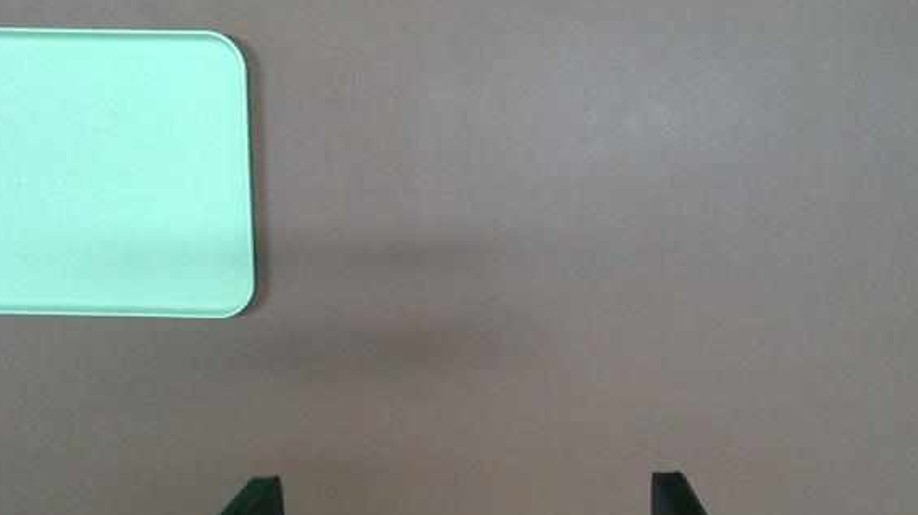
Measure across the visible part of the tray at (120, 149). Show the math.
Actual size ≈ 26.7 cm
Opposite edges: (121, 31), (121, 315)
Size in the image = 315 - 31 = 284 px
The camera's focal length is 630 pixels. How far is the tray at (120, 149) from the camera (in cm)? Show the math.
Depth = focal length · actual size / size in the image = 630 · 26.7 / 284 = 59.2 cm
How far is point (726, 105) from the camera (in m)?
0.568
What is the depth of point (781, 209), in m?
0.580
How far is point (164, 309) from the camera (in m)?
0.603
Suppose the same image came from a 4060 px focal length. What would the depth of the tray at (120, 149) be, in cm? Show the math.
Depth = focal length · actual size / size in the image = 4060 · 26.7 / 284 = 381.7 cm
